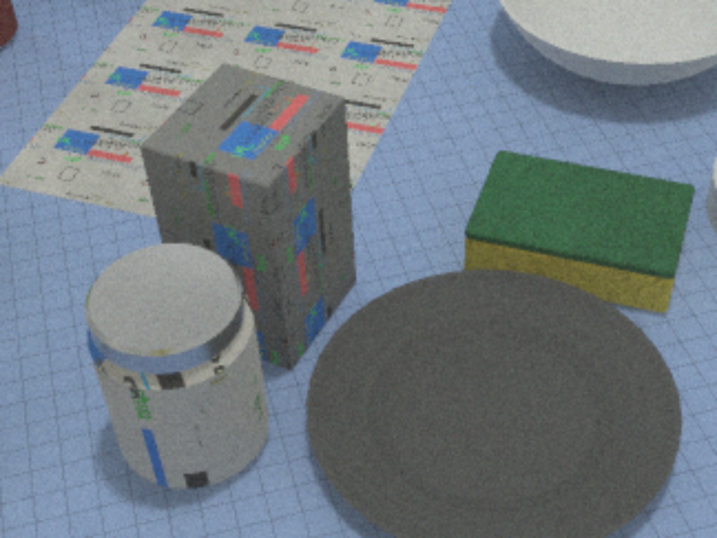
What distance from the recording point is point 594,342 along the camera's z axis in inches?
22.98

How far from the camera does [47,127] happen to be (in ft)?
2.448

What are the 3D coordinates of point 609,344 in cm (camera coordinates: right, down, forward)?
(12.6, 3.8, 58.1)

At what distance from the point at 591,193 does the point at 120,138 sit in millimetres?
296

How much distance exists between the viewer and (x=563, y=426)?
0.555m

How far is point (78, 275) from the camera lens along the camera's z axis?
2.129 feet

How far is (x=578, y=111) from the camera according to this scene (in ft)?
2.411

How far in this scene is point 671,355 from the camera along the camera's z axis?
58.9cm

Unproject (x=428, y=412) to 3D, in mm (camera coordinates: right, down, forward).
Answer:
(34, 70, 564)

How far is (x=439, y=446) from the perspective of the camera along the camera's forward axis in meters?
0.550

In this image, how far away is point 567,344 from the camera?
0.587 m

